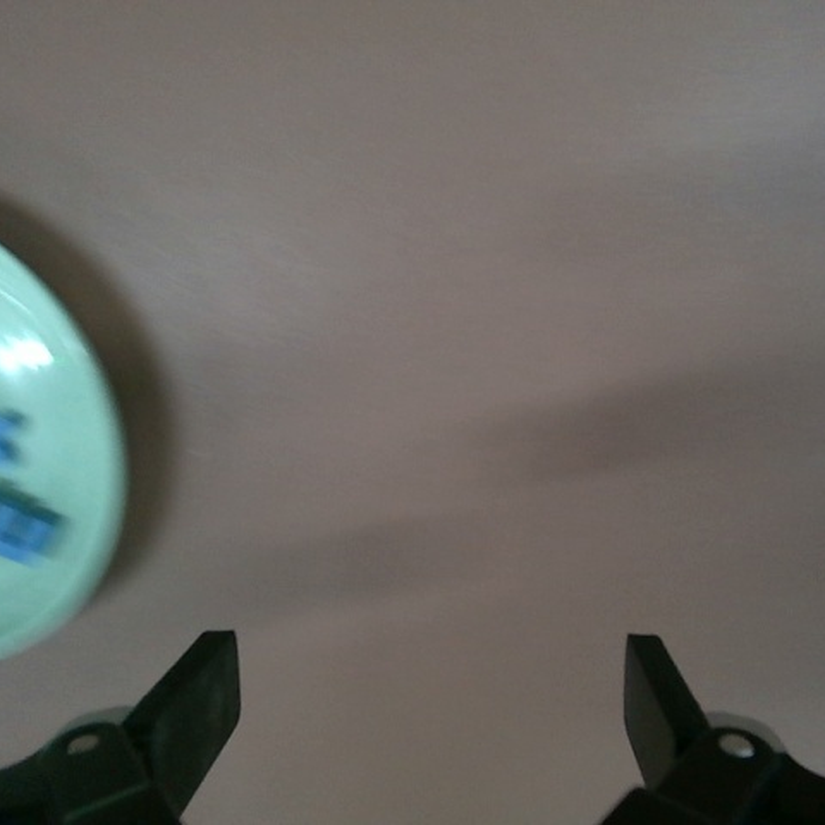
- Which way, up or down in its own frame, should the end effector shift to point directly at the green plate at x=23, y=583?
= down
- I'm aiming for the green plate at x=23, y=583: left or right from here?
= left
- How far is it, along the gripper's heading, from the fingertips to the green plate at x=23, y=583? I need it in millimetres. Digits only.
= 122
